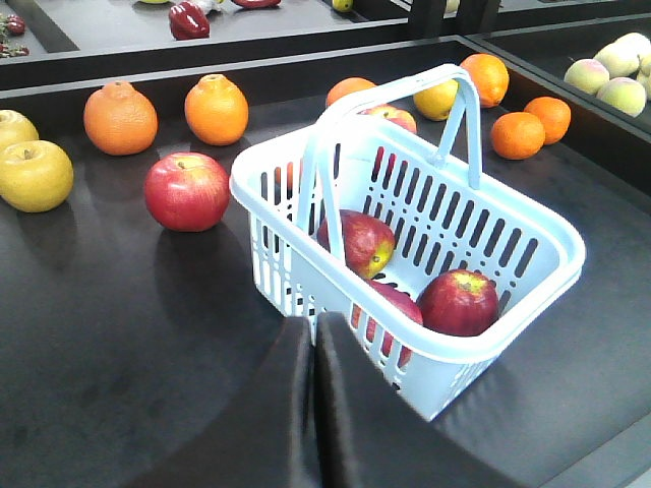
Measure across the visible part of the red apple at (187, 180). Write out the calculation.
True size ≈ 9.1 cm
Edge pixels: (187, 153), (187, 231)
Size in pixels = 231 - 153 = 78 px
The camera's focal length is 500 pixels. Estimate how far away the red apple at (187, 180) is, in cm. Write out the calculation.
Distance = focal length * true size / size in pixels = 500 * 9.1 / 78 = 58.3 cm
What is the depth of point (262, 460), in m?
0.062
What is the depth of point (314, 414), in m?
0.103
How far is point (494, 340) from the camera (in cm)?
32.3
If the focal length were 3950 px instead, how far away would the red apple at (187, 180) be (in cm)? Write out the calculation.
Distance = focal length * true size / size in pixels = 3950 * 9.1 / 78 = 460.8 cm
